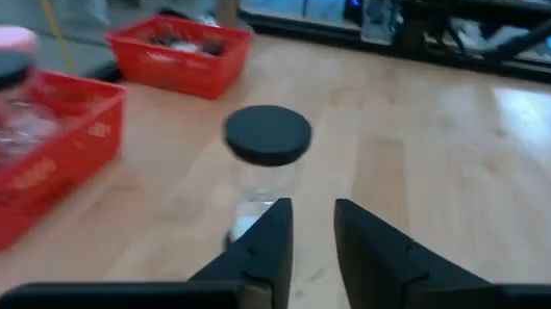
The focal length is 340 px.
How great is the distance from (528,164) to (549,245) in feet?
0.390

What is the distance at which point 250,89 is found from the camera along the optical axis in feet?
1.414

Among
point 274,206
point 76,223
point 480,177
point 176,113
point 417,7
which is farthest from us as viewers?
point 417,7

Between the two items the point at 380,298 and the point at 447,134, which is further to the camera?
the point at 447,134

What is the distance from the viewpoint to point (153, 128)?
340 millimetres

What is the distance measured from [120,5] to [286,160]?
420.4cm

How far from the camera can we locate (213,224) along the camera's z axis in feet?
0.806

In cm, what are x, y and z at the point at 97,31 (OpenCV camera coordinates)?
(-156.5, -108.1, 296.2)

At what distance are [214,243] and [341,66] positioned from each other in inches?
15.20

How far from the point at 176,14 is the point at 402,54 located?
396mm

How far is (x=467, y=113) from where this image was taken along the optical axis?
430 mm

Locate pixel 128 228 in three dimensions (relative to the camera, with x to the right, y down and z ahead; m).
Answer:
(-0.102, 0.052, 0.237)

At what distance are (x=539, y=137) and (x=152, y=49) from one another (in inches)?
18.21

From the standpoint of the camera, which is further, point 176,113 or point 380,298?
point 176,113

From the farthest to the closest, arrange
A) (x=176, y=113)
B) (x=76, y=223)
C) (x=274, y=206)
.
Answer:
(x=176, y=113)
(x=76, y=223)
(x=274, y=206)

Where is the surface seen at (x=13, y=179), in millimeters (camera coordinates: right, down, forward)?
(-155, 15, 200)

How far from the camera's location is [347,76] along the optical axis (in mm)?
494

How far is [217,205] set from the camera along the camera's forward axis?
0.859 feet

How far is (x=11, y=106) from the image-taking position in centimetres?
20.8

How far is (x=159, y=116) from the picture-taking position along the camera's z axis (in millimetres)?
362

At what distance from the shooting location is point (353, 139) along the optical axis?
0.355 m

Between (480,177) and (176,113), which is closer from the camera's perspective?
(480,177)

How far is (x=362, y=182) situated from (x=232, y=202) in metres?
0.117
